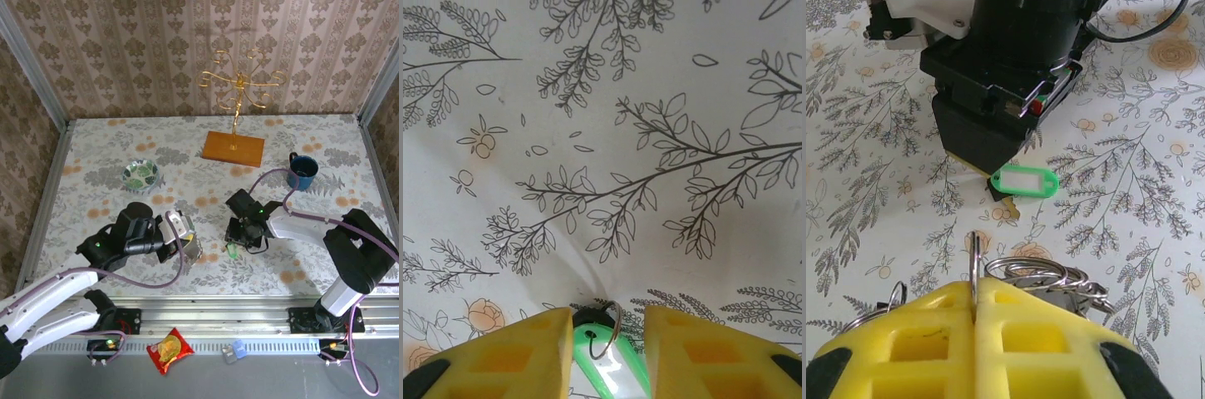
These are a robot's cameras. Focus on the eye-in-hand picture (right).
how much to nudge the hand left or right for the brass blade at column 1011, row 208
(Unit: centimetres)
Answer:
right by 2.9 centimetres
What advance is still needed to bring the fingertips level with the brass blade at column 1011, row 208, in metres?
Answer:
approximately 0.168 metres
